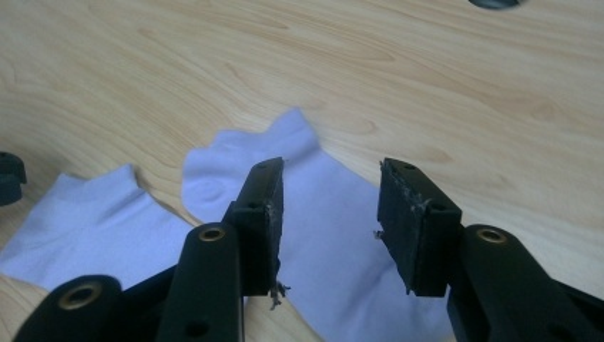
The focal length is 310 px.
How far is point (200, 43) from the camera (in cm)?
28.1
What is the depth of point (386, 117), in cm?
21.5
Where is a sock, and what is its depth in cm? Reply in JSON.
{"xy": [346, 295], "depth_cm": 16.8}
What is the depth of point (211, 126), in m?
0.24
